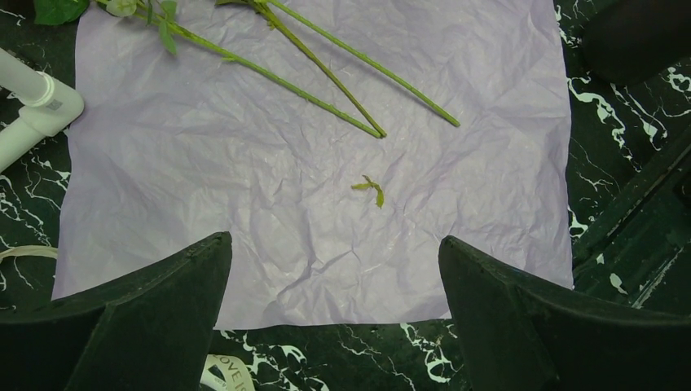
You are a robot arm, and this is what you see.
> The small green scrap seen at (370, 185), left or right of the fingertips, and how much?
Probably 36 mm to the right.
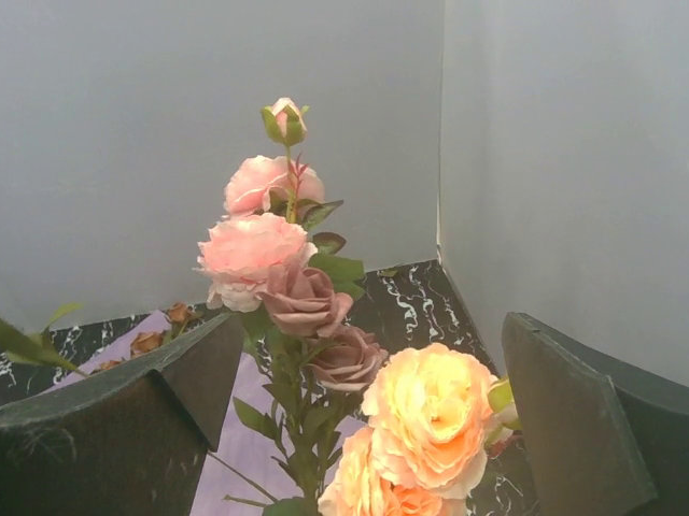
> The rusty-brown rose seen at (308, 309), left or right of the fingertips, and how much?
Probably 36 mm to the left.
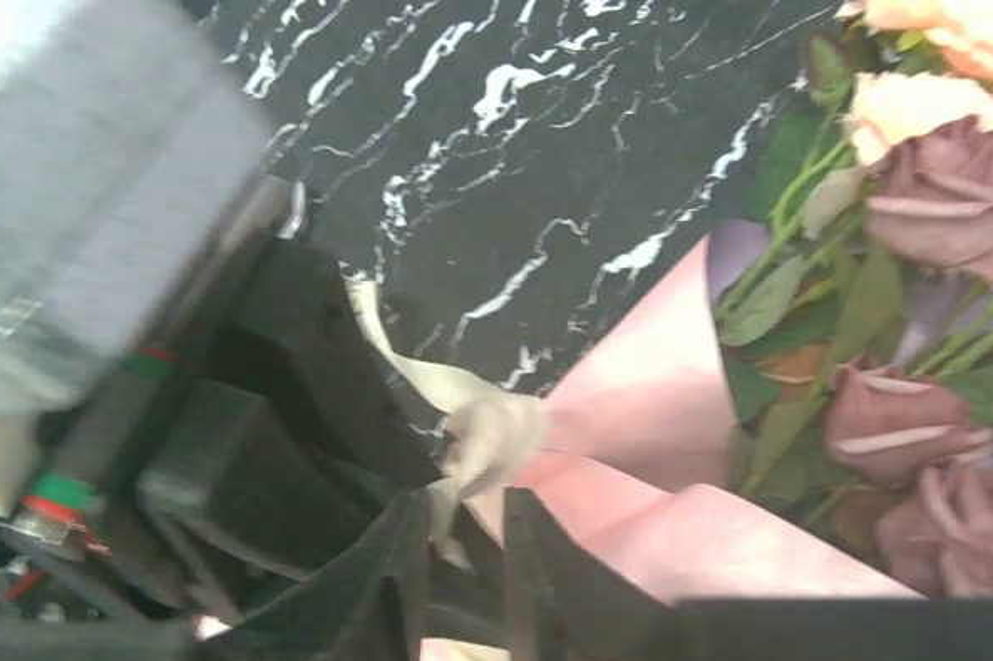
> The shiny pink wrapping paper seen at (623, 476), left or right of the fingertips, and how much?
Probably 53 mm to the right.
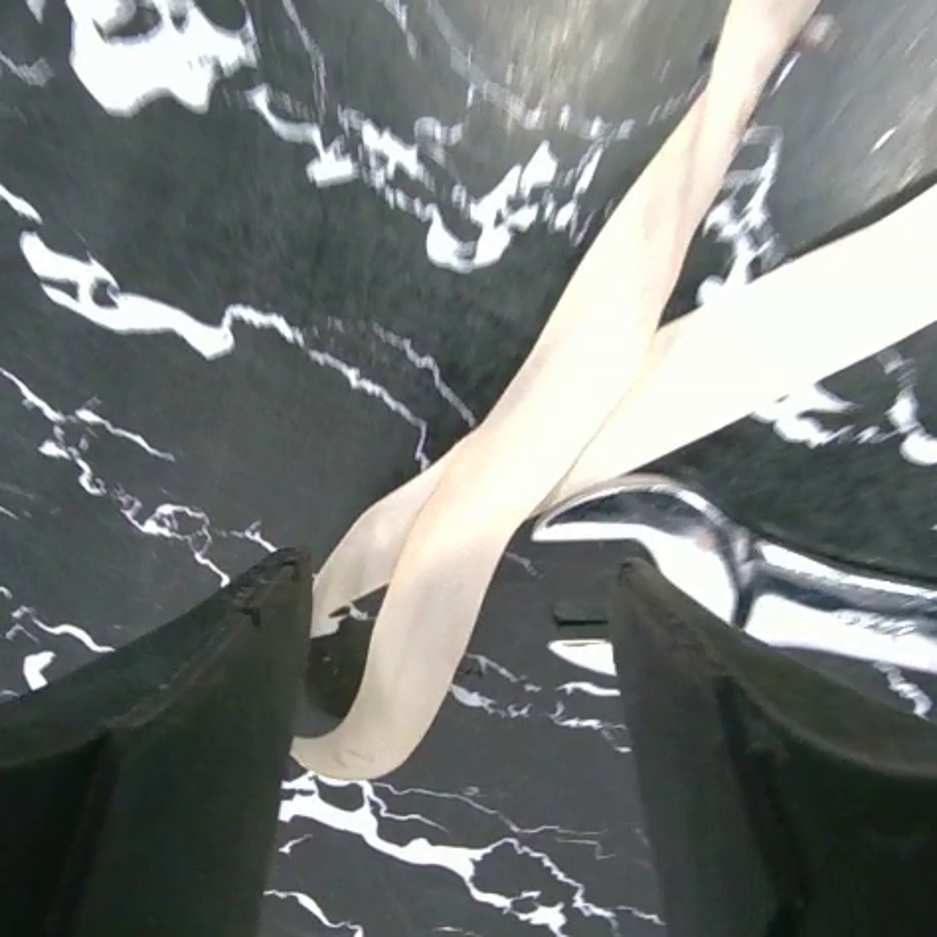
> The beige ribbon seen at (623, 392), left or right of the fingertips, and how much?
Probably 34 mm to the right.
